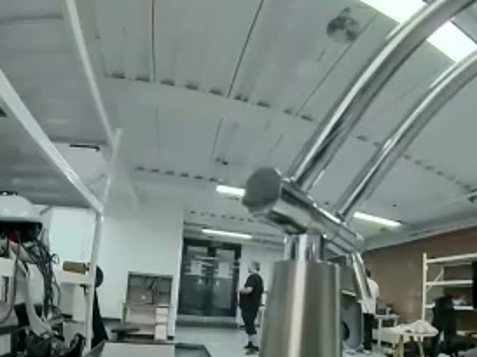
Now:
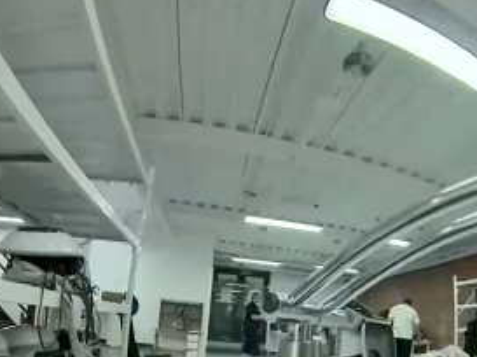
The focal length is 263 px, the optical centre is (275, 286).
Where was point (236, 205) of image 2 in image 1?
[207, 174]
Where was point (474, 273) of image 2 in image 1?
[444, 252]
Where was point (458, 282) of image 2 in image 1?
[428, 260]
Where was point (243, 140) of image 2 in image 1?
[217, 105]
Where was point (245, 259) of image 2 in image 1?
[216, 231]
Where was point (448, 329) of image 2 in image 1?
[416, 305]
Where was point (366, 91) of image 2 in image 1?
[349, 59]
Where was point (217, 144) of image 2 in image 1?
[189, 108]
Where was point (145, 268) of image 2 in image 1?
[111, 238]
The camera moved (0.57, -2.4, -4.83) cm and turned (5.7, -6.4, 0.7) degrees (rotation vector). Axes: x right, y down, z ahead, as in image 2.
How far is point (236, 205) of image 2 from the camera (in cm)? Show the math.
Same point in image 1: (207, 174)
Lens distortion: too large to triangulate
Depth by eye ~ 422.3 cm
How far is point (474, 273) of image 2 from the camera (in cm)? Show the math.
Same point in image 1: (444, 252)
Lens distortion: too large to triangulate
Depth by eye ~ 432.2 cm
